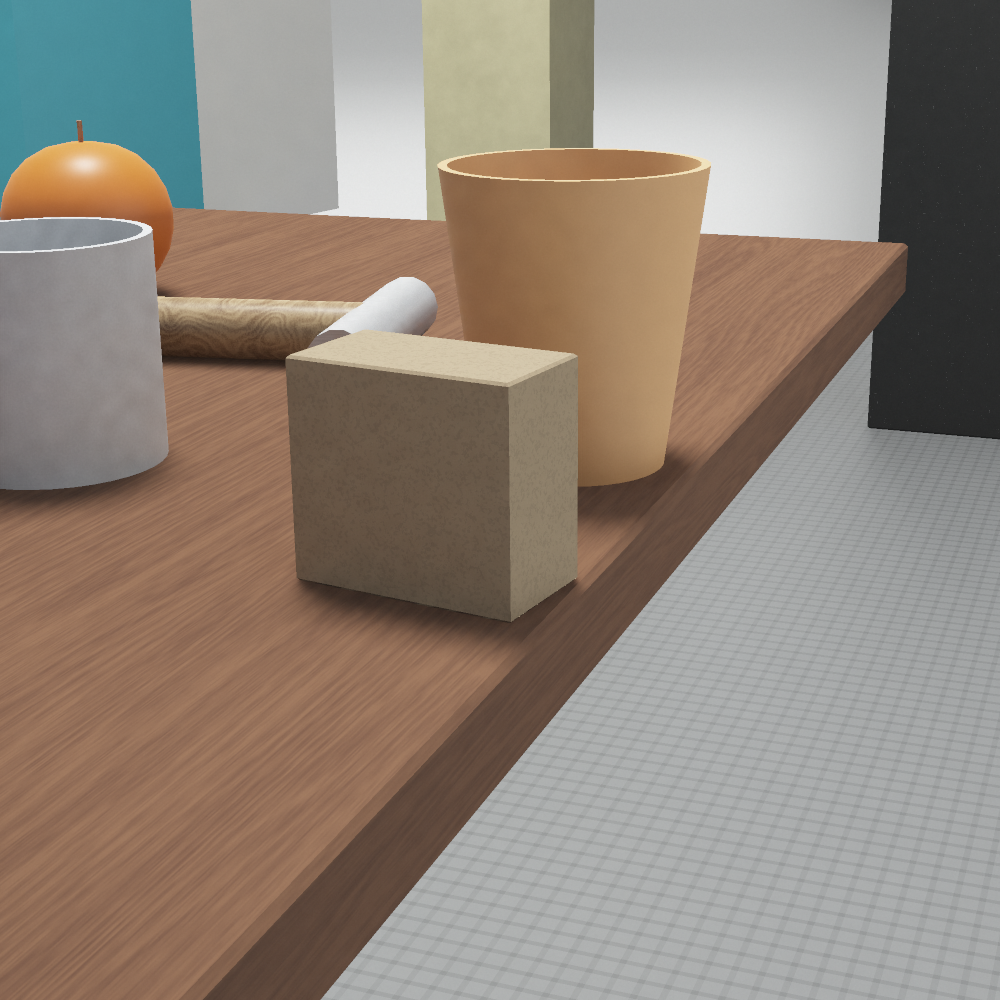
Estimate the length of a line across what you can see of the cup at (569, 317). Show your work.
Actual size ≈ 7.1 cm
Opposite edges: (461, 317), (686, 317)
Size in pixels = 686 - 461 = 225 px
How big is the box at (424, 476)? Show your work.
Actual size ≈ 7.6 cm
Opposite edges: (291, 476), (577, 476)
Size in pixels = 577 - 291 = 286 px
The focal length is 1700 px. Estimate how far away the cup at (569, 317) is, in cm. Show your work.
Distance from the camera = focal length × actual size / size in pixels = 1700 × 7.1 / 225 = 53.6 cm
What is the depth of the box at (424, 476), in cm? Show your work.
Distance from the camera = focal length × actual size / size in pixels = 1700 × 7.6 / 286 = 45.2 cm
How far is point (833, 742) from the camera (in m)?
1.994
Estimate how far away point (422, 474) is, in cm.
43.3
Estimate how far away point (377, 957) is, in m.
1.579
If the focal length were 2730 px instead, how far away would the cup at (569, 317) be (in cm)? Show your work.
Distance from the camera = focal length × actual size / size in pixels = 2730 × 7.1 / 225 = 86.1 cm
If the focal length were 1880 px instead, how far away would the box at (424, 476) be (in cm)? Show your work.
Distance from the camera = focal length × actual size / size in pixels = 1880 × 7.6 / 286 = 50.0 cm
